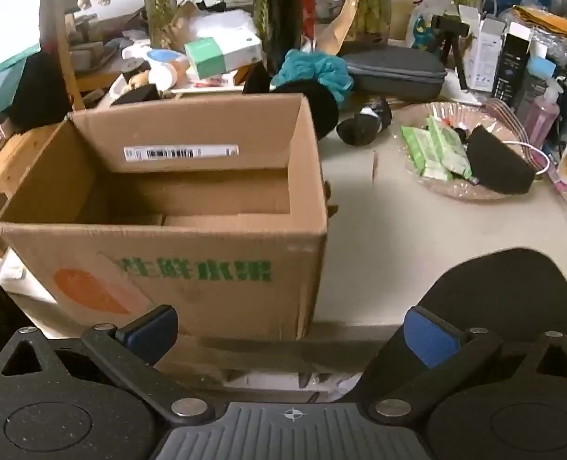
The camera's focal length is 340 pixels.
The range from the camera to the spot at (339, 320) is 352 millimetres.
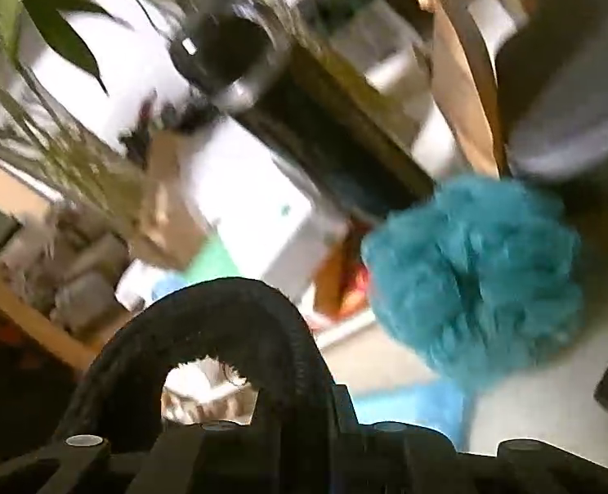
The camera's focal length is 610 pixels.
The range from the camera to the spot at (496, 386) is 353 millimetres.
